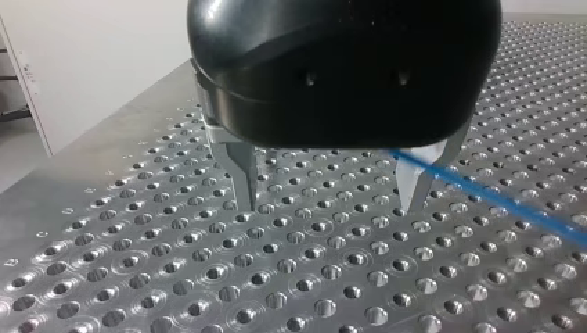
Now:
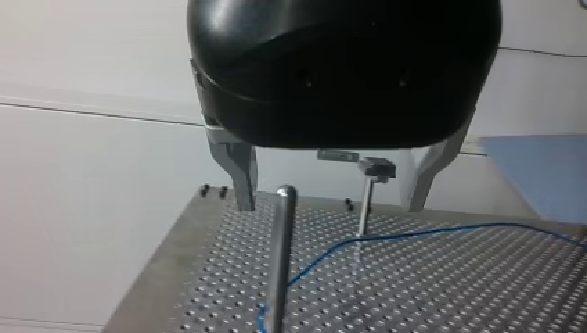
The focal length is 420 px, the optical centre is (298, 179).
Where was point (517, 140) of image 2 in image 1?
out of view
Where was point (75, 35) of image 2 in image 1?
out of view
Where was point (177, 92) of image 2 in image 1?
out of view
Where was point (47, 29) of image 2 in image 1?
out of view
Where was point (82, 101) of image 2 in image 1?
out of view
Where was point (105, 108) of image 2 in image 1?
out of view
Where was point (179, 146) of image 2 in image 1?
out of view
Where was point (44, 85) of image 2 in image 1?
out of view
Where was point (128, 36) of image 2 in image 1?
out of view
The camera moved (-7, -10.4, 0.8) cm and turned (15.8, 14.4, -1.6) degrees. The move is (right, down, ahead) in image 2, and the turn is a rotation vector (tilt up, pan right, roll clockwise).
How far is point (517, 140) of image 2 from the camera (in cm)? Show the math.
Match in image 1: out of view, so can't triangulate
Depth ≈ 119.8 cm
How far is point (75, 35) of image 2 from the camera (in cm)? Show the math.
Match in image 1: out of view, so can't triangulate
Depth ≈ 111.0 cm
